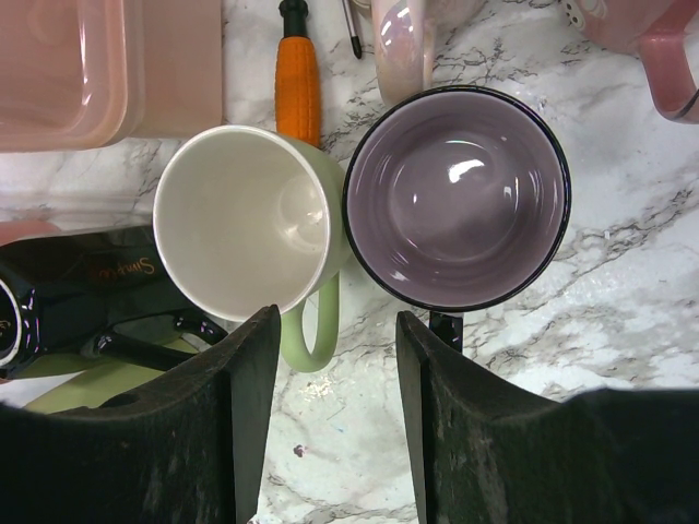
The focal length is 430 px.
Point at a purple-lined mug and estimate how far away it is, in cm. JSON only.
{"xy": [457, 197], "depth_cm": 24.3}
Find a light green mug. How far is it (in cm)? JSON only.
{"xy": [240, 218], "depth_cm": 22.7}
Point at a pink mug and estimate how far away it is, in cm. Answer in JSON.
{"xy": [655, 55], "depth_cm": 18.2}
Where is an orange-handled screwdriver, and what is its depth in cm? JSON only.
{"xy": [297, 82], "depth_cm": 23.9}
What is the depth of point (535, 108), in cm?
23.3
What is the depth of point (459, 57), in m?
0.238
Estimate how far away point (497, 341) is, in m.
0.260
